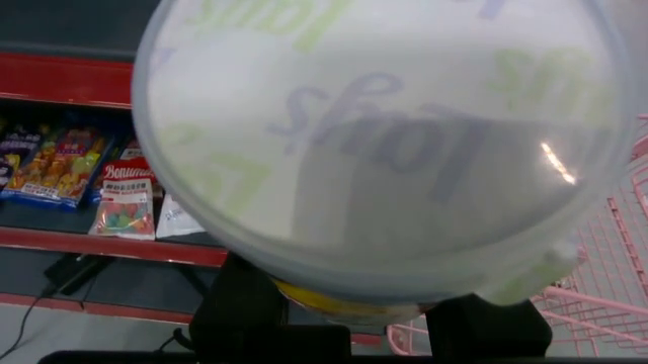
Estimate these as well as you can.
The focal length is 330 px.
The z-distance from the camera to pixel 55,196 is 65.7 centimetres.
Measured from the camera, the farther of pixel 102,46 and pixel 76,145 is pixel 76,145.
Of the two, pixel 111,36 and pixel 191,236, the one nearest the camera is pixel 111,36.
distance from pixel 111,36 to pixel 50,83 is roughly 6.9 centimetres
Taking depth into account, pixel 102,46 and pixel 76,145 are 54.6 centimetres apart.
